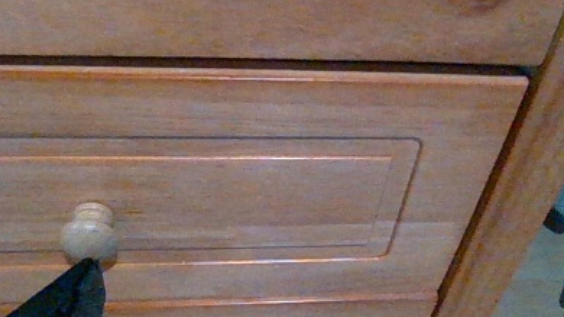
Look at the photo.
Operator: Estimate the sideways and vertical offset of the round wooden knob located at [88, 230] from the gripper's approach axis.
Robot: You'd move 3.6 in to the left and 3.3 in down.
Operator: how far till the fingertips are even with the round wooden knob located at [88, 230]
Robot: 5.0 in from the fingertips.
